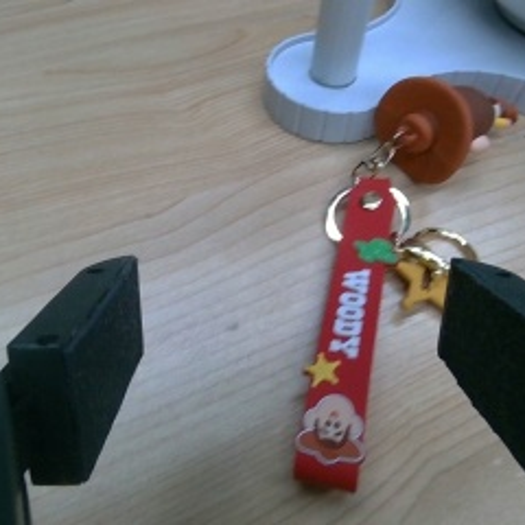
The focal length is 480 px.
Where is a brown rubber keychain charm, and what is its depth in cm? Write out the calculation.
Pixel: (436, 114)
Edges: (407, 79), (468, 151)
Apparent size = √((468 - 407)² + (151 - 79)²) = 94 px
True size ≈ 3.5 cm
Distance = focal length · true size / apparent size = 480 · 3.5 / 94 = 17.9 cm
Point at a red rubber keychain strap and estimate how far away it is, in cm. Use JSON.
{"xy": [329, 440], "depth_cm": 12.2}
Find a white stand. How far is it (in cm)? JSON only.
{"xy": [445, 38], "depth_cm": 22.6}
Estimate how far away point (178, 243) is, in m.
0.171
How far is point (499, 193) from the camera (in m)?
0.189
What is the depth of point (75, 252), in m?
0.167
